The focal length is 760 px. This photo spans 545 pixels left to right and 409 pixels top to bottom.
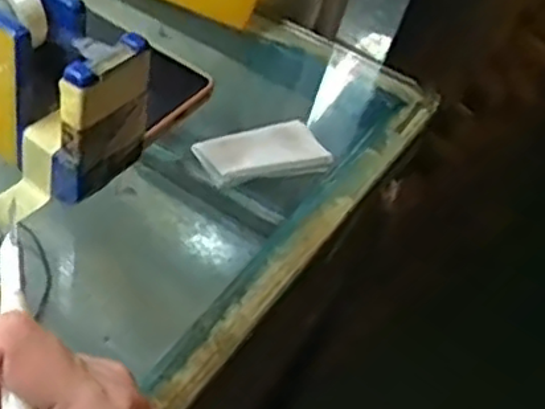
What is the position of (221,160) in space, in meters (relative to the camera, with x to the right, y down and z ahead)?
(-0.028, -0.022, 0.407)

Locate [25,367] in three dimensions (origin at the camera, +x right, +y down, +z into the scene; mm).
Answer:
(-72, 47, 211)

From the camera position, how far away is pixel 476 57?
0.847 metres

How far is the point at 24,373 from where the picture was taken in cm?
21.1

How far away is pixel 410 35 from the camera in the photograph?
2.600 ft

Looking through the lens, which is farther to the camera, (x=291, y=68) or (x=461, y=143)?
(x=461, y=143)

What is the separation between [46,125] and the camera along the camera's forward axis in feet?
1.171

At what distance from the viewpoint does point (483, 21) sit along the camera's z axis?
0.784 meters

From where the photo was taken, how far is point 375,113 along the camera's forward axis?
514 millimetres

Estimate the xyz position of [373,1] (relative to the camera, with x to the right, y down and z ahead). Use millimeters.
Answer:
(58, -122, 507)

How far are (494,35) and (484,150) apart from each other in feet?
0.778

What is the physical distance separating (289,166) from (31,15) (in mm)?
152

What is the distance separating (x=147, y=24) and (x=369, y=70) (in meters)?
0.180

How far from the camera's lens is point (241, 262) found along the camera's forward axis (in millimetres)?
611

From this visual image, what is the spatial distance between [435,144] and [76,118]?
0.746m

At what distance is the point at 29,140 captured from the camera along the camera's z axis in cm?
36.0

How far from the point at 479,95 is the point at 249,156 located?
0.610 metres

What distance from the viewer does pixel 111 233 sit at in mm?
647

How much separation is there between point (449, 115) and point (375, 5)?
487 mm

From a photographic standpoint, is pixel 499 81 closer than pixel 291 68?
No
